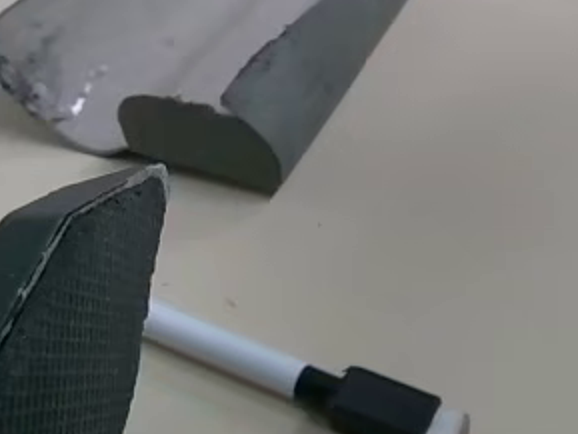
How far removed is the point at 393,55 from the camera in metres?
0.288

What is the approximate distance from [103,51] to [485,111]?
136 millimetres

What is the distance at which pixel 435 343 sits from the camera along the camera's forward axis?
0.647 feet

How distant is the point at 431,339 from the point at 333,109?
3.86 inches

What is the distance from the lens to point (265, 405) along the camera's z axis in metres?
0.193

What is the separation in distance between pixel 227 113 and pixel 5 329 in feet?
0.573

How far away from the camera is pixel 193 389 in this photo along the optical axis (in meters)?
0.199

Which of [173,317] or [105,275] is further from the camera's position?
[173,317]

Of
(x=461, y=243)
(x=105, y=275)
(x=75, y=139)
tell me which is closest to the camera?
(x=105, y=275)

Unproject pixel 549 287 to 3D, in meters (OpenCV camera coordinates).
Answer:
(0.068, 0.018, 0.204)

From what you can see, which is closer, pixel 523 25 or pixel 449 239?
pixel 449 239

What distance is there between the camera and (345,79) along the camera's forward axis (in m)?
0.269

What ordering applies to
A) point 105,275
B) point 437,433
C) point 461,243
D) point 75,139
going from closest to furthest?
1. point 105,275
2. point 437,433
3. point 461,243
4. point 75,139

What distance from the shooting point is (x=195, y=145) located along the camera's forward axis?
250 millimetres

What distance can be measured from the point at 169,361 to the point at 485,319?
8.0 cm

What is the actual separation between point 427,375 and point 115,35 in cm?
17.3

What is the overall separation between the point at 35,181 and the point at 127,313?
0.598 feet

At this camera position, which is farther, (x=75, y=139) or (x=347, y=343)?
(x=75, y=139)

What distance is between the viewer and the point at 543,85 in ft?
0.862

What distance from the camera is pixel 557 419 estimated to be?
17.9 cm

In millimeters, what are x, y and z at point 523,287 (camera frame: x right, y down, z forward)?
(61, 18, 205)

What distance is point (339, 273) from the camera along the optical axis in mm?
218

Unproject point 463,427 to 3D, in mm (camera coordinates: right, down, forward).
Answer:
(39, 46, 177)
